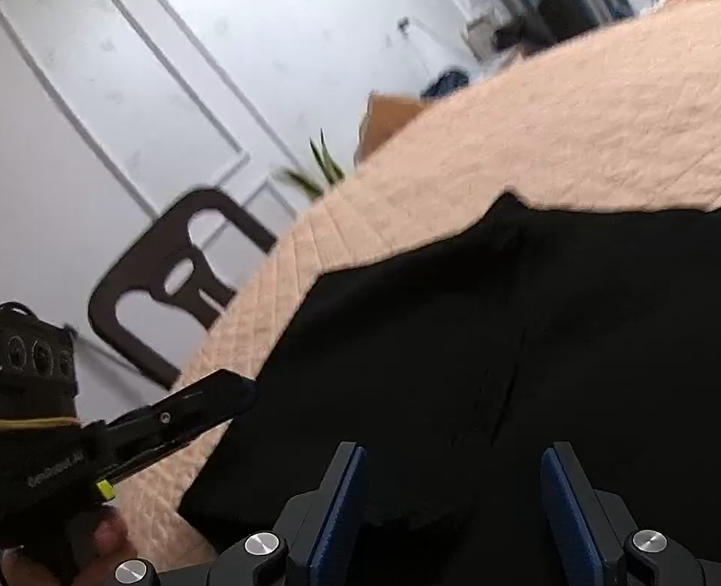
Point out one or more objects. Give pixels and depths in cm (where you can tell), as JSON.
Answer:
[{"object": "pants", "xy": [716, 376], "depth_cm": 10.0}, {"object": "dark chair", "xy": [172, 286]}]

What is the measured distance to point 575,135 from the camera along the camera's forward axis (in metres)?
0.302

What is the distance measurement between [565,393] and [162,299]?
81.3 cm

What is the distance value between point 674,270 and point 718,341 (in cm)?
4.1

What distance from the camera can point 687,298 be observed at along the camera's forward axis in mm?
127

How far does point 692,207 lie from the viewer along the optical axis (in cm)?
16.4

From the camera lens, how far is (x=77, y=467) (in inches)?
5.84

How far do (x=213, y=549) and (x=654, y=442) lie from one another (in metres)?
0.228

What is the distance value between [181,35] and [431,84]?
1373mm

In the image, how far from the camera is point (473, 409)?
0.528 ft

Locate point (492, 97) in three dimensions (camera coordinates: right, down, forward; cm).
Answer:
(16.2, -26.2, 55.0)

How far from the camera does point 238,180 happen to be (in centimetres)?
175.6

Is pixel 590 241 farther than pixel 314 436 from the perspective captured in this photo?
No

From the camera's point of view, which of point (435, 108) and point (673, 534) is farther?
point (435, 108)

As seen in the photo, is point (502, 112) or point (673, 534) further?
point (502, 112)

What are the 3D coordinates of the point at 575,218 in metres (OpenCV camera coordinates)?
(0.101, -0.038, 0.202)

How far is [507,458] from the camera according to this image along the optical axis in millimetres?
136

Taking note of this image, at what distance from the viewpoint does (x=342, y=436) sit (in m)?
0.194
